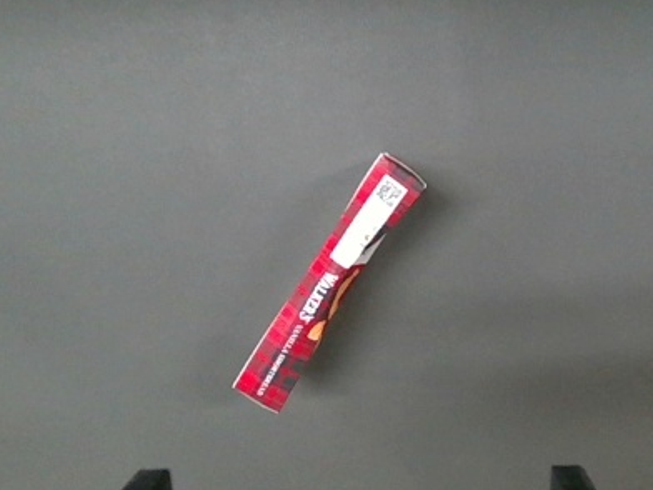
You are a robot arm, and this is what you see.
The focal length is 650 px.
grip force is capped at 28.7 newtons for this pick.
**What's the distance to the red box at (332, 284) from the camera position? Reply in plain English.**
The image puts the red box at (332, 284) at a depth of 497 mm.

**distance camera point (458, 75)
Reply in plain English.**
Looking through the camera, point (458, 75) is about 533 mm away.

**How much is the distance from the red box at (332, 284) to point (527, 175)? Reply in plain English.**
The direct distance between the red box at (332, 284) and point (527, 175) works out to 192 mm.

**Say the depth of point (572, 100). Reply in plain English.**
Looking through the camera, point (572, 100) is about 524 mm away.

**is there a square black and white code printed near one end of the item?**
yes, near the top end

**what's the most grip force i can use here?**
28.7 newtons

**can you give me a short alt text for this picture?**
a slim packaged item lies at an angle on a plain grey surface.

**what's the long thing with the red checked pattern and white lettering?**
a walkers shortbread box

